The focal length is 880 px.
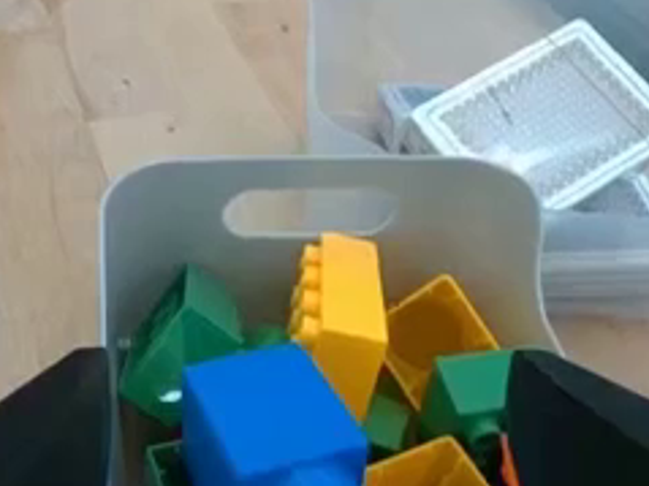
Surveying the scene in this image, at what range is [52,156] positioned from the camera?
1.268 ft

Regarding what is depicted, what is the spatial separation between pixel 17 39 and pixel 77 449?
41.4 centimetres

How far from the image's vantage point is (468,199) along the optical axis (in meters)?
0.29

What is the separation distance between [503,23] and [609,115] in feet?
0.27

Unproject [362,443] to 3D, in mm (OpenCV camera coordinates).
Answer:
(8, 42, 188)

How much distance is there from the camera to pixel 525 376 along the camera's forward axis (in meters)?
0.10

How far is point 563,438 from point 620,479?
1.0cm

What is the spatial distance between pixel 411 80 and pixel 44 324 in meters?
0.21

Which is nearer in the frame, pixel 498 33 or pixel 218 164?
pixel 218 164

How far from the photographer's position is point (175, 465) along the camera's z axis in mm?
217

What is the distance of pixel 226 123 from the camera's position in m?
0.42

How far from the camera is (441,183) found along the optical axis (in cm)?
28.7

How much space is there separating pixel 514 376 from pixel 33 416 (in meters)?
0.06

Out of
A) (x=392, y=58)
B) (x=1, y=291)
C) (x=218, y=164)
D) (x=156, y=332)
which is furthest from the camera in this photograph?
(x=392, y=58)

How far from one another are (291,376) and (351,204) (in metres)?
0.10

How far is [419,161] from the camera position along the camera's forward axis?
0.28 m

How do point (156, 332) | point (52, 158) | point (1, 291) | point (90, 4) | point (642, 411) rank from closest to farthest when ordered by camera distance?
point (642, 411) < point (156, 332) < point (1, 291) < point (52, 158) < point (90, 4)

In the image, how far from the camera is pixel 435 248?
0.982ft

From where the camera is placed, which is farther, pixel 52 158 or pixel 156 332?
pixel 52 158

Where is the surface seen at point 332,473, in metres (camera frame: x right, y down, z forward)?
(0.001, 0.048, 0.184)

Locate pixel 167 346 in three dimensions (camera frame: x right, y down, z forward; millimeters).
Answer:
(-42, 27, 230)

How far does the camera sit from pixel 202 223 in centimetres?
27.9

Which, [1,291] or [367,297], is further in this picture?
[1,291]
